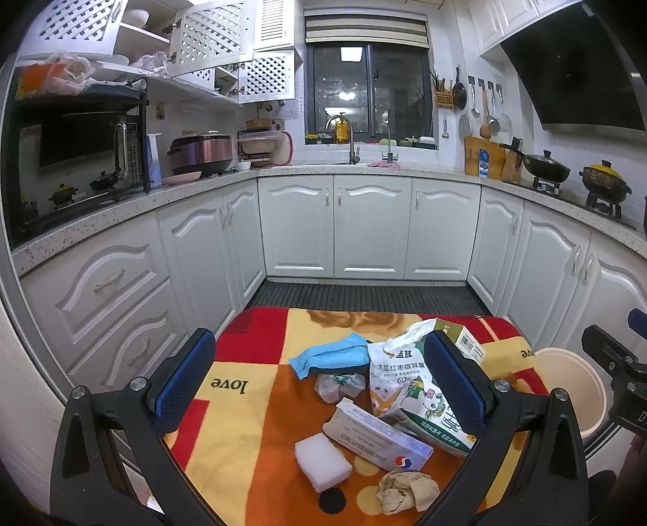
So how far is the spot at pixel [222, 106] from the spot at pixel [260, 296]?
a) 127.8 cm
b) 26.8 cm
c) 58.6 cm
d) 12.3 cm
a)
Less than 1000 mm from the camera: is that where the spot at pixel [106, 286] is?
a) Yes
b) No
a)
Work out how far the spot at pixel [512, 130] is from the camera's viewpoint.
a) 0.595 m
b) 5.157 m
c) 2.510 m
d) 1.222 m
d)
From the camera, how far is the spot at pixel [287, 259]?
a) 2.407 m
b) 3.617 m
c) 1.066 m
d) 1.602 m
d)
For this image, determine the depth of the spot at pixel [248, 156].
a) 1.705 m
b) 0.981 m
a)
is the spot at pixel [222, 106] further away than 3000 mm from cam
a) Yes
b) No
b)
